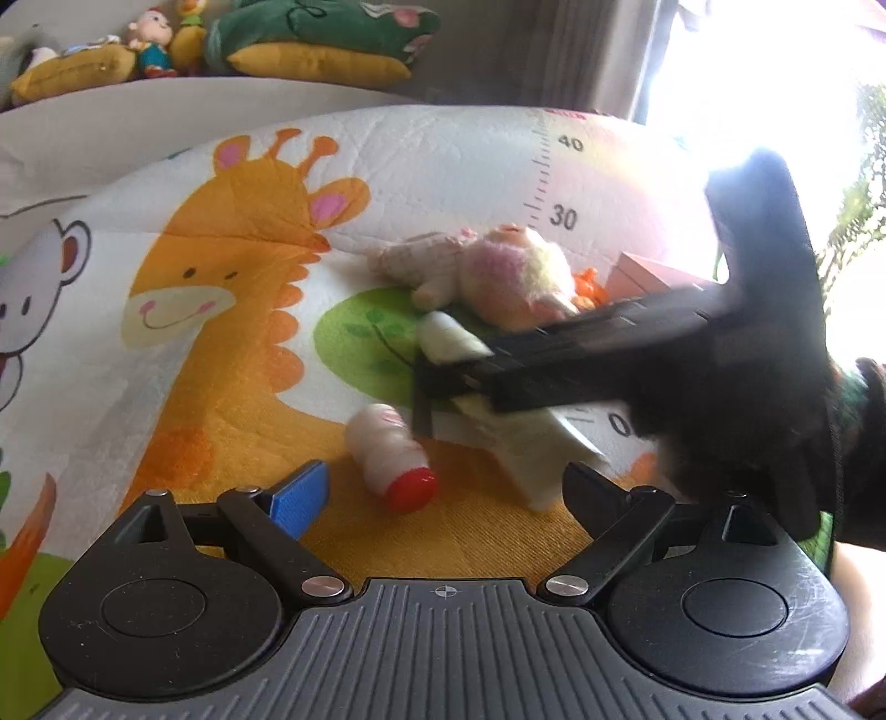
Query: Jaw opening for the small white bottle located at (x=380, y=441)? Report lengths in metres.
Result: About 0.025 metres.
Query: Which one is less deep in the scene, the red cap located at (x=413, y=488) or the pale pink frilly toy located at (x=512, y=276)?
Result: Closer: the red cap
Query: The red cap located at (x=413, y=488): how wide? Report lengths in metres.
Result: Approximately 0.021 metres.
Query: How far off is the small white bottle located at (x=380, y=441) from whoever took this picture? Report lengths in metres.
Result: 0.156 metres or so.
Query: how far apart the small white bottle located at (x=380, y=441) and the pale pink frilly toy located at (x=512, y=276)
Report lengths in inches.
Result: Roughly 6.5 inches in a straight line.
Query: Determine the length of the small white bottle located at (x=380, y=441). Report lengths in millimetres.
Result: Maybe 46 millimetres.
